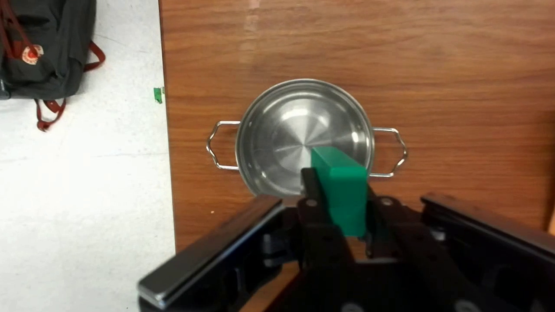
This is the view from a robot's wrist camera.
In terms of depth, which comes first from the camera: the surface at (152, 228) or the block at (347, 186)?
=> the block at (347, 186)
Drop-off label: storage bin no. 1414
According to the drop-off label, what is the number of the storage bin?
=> The storage bin number is 1414.
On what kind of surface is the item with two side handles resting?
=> The metal pot is resting on a brown wooden surface.
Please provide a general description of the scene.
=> A round metal pot with two handles rests on a brown wooden surface, and a green block is between the jaws of a black gripper near it. To the left is a pale surface with a dark bag that has reddish-brown straps at the upper corner.
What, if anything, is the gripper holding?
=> A green block.
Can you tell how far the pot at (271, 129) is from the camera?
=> about 9.5 inches
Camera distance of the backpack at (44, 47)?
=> about 35.8 inches
